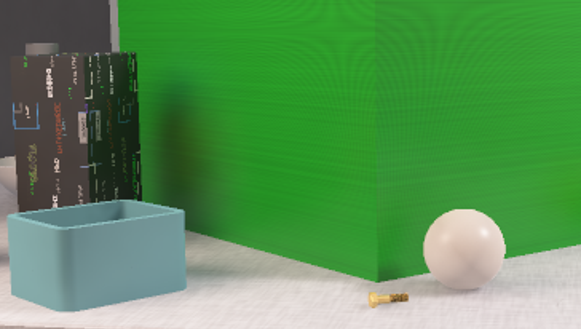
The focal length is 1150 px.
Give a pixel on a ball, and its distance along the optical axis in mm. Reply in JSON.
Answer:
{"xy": [463, 249], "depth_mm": 774}

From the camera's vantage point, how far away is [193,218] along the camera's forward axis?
3.431 feet

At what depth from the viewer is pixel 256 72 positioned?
940 millimetres

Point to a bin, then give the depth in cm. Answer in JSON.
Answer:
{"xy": [96, 254], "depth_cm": 77.4}

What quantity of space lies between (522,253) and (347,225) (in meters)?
0.157

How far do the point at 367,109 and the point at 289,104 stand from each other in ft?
0.323

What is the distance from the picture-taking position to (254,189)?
957 millimetres

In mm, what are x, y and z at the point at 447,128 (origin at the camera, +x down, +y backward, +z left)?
(-27, -856, -117)

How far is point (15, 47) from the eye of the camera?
1581mm

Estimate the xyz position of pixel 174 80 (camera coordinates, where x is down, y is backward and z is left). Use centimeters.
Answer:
(-7.6, -105.3, 10.5)

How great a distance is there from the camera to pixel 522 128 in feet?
2.958

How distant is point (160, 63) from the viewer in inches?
42.21

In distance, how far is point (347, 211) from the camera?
85.4 cm

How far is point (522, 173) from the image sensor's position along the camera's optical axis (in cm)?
90.6

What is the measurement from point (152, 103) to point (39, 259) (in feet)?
1.101
